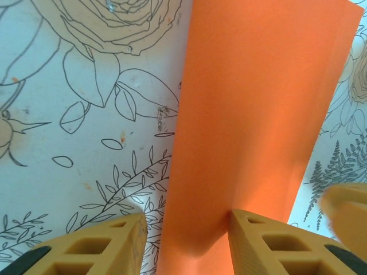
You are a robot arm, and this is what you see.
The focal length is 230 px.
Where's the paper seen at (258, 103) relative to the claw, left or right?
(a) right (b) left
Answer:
a
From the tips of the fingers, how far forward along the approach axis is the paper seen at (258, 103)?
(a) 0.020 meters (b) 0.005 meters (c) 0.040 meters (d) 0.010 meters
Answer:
a
